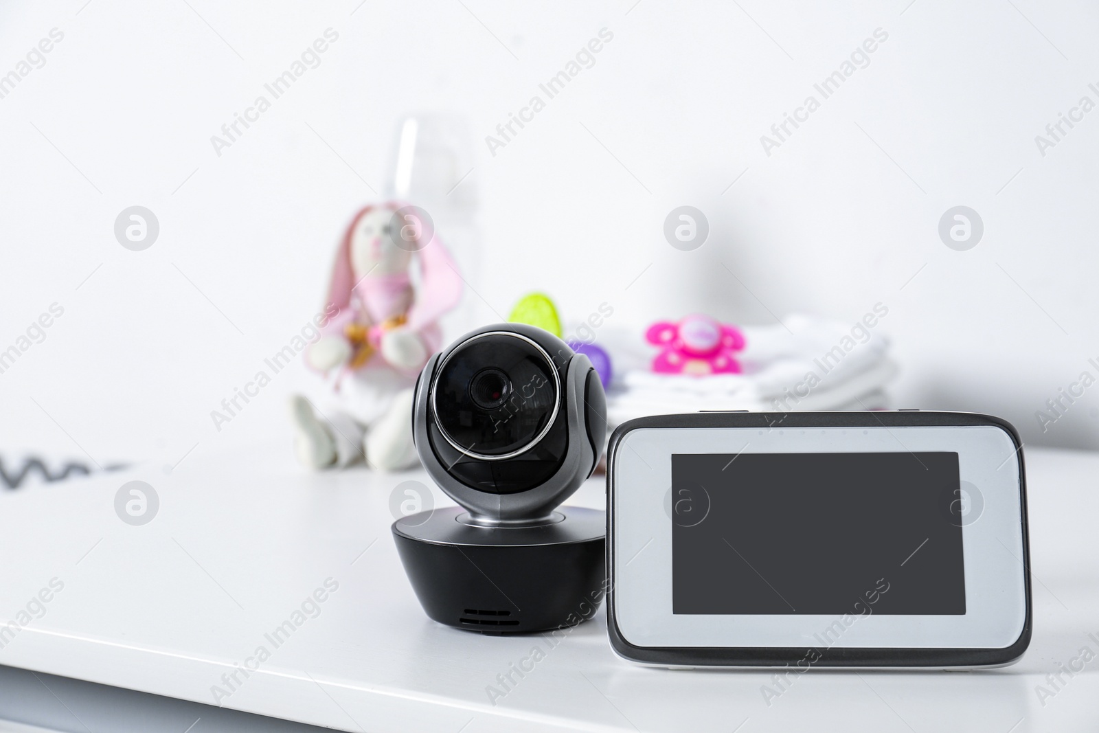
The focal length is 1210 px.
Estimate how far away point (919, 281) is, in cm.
80.8
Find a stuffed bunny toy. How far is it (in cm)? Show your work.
Location: (375, 342)
Endpoints: (344, 465), (408, 208)
Size in the image = √((408 - 344)² + (465 - 208)²) = 265 px
Real size ≈ 16.1 cm
Depth = focal length · real size / size in the image = 1210 · 16.1 / 265 = 73.5 cm
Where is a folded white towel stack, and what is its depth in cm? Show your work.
Location: (766, 375)
Endpoints: (613, 384), (893, 364)
Size in the image = √((893 - 613)² + (384 - 364)²) = 281 px
Real size ≈ 16.4 cm
Depth = focal length · real size / size in the image = 1210 · 16.4 / 281 = 70.6 cm
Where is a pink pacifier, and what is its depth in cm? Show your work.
Location: (696, 346)
Endpoints: (646, 339), (743, 347)
Size in the image = √((743 - 646)² + (347 - 339)²) = 97 px
Real size ≈ 5.8 cm
Depth = focal length · real size / size in the image = 1210 · 5.8 / 97 = 72.4 cm
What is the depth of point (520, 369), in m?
0.430
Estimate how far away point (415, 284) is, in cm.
76.4
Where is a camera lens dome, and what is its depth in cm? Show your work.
Location: (496, 395)
Endpoints: (448, 442), (543, 348)
Size in the image = √((543 - 448)² + (442 - 348)²) = 134 px
Real size ≈ 4.7 cm
Depth = focal length · real size / size in the image = 1210 · 4.7 / 134 = 42.4 cm
